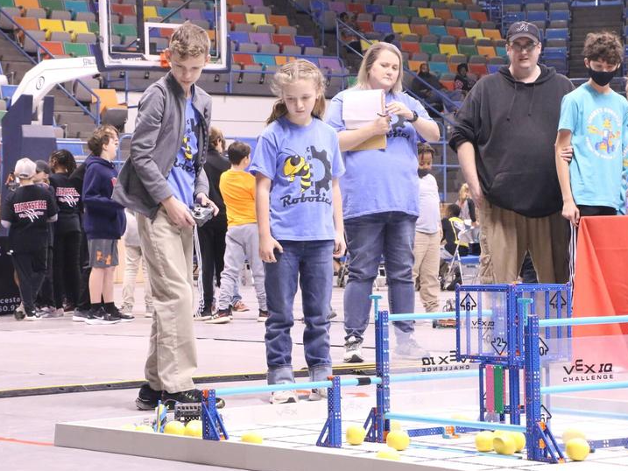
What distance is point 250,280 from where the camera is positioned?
1175 inches

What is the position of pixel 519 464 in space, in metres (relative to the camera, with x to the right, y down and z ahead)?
(0.63, 0.70, 6.18)

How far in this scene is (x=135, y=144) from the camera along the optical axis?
338 inches

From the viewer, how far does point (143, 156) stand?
8518 mm

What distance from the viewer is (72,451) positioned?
281 inches

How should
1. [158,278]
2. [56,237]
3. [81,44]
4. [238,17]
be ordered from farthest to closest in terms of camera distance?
[238,17] → [81,44] → [56,237] → [158,278]

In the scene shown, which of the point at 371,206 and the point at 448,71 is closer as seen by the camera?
the point at 371,206

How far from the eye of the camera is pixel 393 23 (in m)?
45.6

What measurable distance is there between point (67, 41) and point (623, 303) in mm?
25207

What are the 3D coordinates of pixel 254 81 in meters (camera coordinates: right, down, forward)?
(-1.08, -2.78, 36.38)

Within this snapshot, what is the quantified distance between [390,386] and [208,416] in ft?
2.48

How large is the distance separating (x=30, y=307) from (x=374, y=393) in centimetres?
963

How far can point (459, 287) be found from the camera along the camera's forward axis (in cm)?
721

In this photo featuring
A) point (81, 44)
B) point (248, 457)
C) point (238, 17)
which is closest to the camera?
point (248, 457)

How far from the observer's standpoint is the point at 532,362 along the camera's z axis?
6.19 m

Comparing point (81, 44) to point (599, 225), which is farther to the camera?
point (81, 44)

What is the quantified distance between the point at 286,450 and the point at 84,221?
36.0 feet

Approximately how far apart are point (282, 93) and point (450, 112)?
3012cm

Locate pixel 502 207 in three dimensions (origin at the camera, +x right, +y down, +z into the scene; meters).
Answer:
(0.96, -0.14, 10.21)

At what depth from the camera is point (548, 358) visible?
6.83m

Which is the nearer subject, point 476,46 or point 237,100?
point 237,100

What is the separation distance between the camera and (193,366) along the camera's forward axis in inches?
339

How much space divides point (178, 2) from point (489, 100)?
24.9 m
